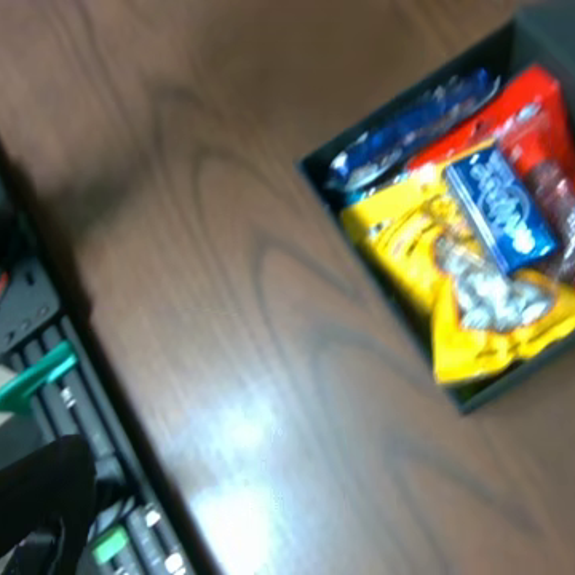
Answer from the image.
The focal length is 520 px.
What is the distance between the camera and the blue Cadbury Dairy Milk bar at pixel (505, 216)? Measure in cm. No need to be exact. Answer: 31 cm
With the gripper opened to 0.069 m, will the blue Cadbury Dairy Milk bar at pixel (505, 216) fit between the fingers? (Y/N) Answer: Y
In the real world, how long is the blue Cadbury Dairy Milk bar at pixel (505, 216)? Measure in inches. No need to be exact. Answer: 3 in
